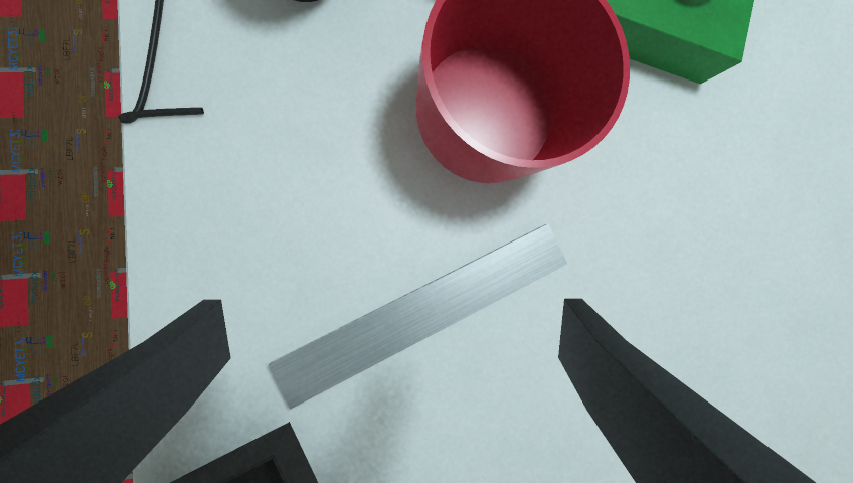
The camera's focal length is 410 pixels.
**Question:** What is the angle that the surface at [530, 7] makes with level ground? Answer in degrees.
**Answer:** 86°

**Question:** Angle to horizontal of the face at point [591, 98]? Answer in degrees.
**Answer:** 86°

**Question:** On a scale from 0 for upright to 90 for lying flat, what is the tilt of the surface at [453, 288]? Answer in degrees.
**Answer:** 90°

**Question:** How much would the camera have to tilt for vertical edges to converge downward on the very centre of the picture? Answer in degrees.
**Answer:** 9°

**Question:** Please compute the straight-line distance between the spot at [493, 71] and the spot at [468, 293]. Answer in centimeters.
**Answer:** 14.1 cm

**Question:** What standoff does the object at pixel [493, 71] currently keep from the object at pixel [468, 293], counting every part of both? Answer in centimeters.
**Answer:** 3.4 cm

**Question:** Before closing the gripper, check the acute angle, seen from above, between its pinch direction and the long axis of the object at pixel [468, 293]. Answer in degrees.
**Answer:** 26°

